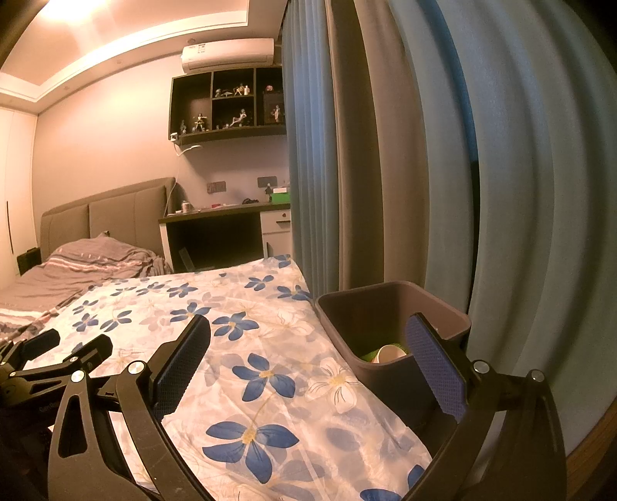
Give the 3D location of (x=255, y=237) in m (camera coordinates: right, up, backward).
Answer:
(-0.368, 0.099, -1.655)

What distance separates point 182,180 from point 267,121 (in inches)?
35.55

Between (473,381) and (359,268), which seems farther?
(359,268)

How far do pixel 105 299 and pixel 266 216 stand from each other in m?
1.154

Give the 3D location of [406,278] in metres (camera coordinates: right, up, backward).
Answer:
(0.231, -0.063, -0.521)

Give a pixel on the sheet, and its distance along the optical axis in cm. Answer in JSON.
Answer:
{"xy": [251, 347], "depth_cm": 38.1}

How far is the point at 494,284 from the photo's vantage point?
0.886 ft

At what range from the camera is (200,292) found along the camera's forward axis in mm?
610

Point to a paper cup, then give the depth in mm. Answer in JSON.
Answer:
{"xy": [387, 353], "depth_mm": 350}

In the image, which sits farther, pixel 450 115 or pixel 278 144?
pixel 278 144

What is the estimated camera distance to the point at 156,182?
1.718 m

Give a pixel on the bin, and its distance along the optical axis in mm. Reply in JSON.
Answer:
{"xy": [390, 308], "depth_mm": 519}

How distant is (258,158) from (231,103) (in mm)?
573

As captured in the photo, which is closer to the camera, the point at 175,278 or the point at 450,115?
the point at 450,115

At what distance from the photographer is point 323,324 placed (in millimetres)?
418

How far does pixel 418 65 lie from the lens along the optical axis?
0.332 metres

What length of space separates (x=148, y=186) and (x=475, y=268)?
2242 mm

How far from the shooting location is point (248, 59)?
5.148ft

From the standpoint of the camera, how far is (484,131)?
0.242m

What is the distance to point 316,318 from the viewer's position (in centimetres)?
46.0
